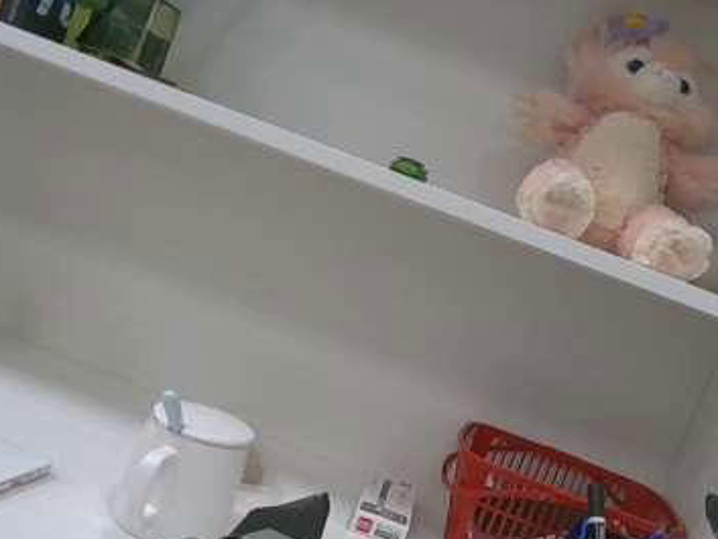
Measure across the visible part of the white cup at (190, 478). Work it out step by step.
True span ≈ 8.5 cm
Edges: (131, 458), (233, 493)
Span in the image = √((233 - 131)² + (493 - 458)²) = 108 px
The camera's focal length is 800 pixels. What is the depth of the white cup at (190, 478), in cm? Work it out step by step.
Distance = focal length · true span / span in the image = 800 · 8.5 / 108 = 63.0 cm
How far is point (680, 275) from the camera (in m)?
0.76
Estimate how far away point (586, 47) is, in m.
0.87
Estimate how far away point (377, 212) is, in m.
0.95
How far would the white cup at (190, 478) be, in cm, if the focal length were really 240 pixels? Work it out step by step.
Distance = focal length · true span / span in the image = 240 · 8.5 / 108 = 18.9 cm
